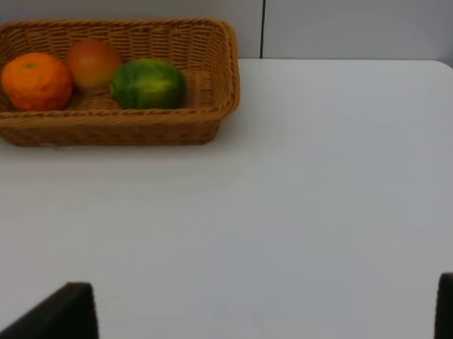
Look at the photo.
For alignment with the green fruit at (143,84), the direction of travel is left.
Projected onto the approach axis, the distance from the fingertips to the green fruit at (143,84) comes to forty-two centimetres.
